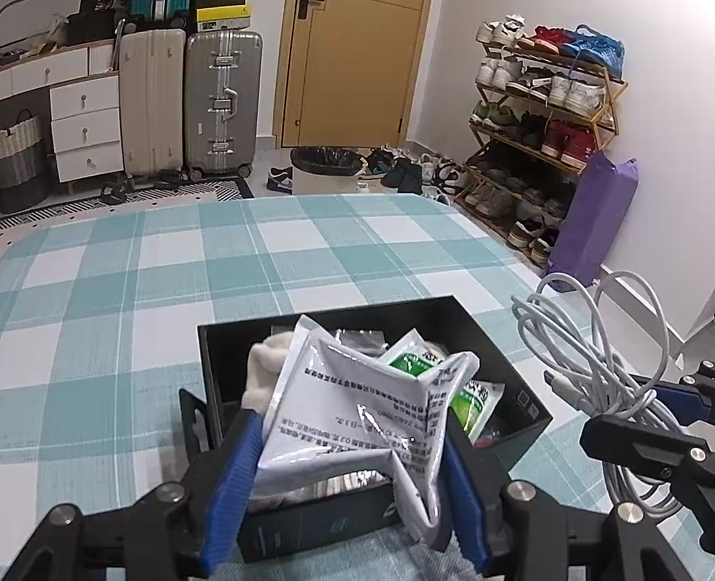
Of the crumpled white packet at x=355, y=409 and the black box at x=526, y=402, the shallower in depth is the crumpled white packet.
